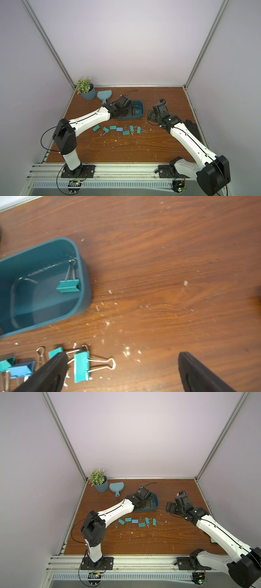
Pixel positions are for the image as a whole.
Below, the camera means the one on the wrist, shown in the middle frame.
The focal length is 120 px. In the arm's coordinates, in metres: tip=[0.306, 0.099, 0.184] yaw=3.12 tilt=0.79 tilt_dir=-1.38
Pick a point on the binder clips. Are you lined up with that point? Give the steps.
Binder clips: at (68, 286)
Where the gripper would land if lowered vertically: (133, 341)
Gap right in the picture ≈ -0.147 m
Gap up in the picture ≈ 0.113 m
Picture right, in the arm's axes = (cos(yaw), sin(yaw)) = (cos(3.12), sin(3.12)) = (-1.000, 0.022)
Picture up, in the arm's axes = (-sin(yaw), cos(yaw)) = (-0.022, -1.000)
Move = gap right × picture right + gap up × picture up = -0.147 × (-1.000, 0.022) + 0.113 × (-0.022, -1.000) = (0.145, -0.116) m
Goal = tip + move = (0.306, 0.099) + (0.145, -0.116) = (0.451, -0.017) m
Length of the move = √(0.145² + (-0.116)²) = 0.186 m
Lined up (within 0.02 m)? 0.186 ≥ 0.02, so no
